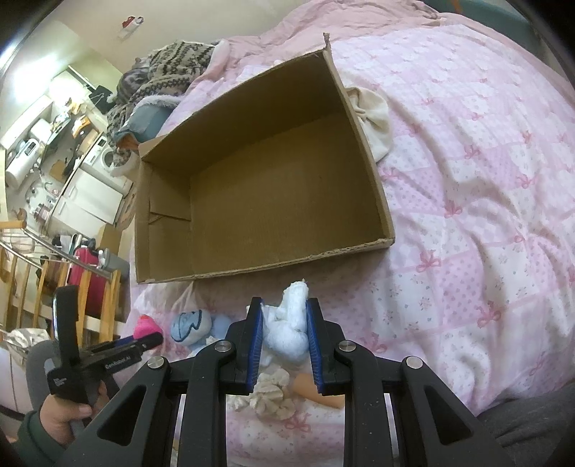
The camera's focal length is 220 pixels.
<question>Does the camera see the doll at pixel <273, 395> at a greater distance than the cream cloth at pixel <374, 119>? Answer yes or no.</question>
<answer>no</answer>
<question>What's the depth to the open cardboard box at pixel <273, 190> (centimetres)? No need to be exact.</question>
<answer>27</answer>
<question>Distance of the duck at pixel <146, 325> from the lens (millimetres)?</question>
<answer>245</answer>
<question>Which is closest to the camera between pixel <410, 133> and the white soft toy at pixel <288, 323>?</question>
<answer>white soft toy at pixel <288, 323></answer>
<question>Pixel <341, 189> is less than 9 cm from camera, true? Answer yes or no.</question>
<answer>no</answer>
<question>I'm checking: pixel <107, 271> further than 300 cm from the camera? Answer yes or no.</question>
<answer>no</answer>
